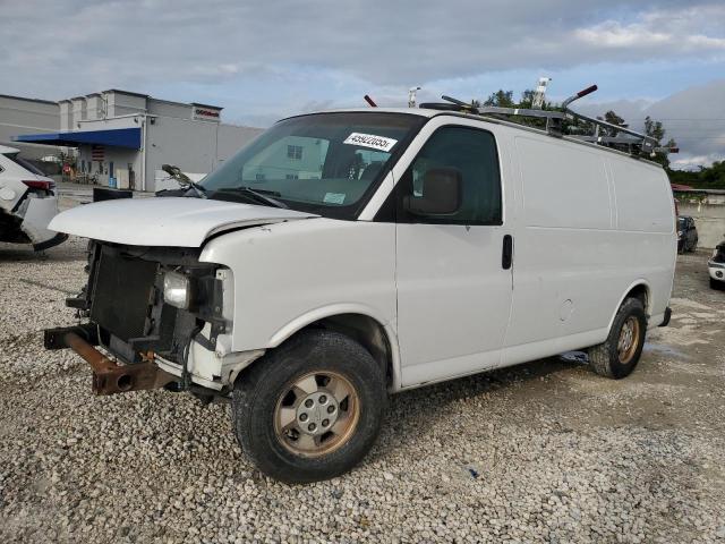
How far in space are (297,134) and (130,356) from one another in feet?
6.24

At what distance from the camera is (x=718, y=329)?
9125 mm

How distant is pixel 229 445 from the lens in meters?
3.80

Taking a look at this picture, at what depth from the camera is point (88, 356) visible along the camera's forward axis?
3.37 meters

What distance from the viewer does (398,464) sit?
3.77m

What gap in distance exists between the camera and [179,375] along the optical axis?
3.09 meters

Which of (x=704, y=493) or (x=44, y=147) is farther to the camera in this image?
(x=44, y=147)

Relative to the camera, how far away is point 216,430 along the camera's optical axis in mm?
3994

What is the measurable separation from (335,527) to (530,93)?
6485mm

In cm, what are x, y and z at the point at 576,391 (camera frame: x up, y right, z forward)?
(-109, 195, 555)

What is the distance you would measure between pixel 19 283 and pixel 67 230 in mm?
5421

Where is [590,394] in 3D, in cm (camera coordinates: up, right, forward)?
(-111, 206, 548)

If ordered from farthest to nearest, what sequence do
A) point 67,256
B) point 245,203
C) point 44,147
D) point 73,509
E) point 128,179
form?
point 44,147 > point 128,179 > point 67,256 > point 245,203 > point 73,509

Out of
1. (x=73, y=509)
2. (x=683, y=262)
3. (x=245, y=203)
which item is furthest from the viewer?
(x=683, y=262)

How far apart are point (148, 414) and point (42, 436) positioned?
0.66 m

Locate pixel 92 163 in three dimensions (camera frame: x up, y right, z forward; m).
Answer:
(8.86, -22.12, 49.81)

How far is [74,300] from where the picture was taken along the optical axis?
158 inches

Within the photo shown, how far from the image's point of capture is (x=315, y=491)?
3.37m

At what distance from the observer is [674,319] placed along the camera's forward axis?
9.73 m

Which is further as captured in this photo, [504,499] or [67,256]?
[67,256]

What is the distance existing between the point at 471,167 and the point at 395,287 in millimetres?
1105

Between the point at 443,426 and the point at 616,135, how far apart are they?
407 cm

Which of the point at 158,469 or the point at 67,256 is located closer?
the point at 158,469
